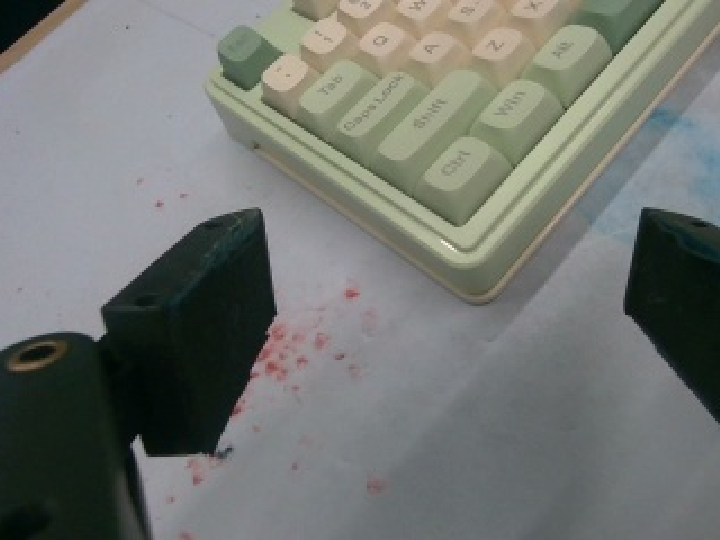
If a bug swapped left and right in a detector, which object would it wrongly call the left one, the Ctrl key @ (469,169) or the green key @ (248,52)? Answer in JSON. -> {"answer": "the Ctrl key"}
Going left to right through the image, is the green key @ (248,52) the first of the green key @ (248,52) and the Ctrl key @ (469,169) you would count? Answer in JSON. -> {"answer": "yes"}
